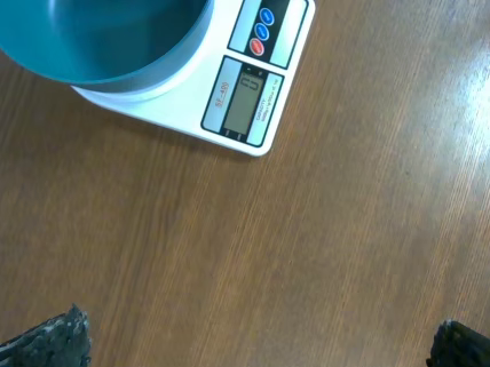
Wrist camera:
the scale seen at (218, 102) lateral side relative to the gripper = left
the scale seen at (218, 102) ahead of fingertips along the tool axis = 26 cm
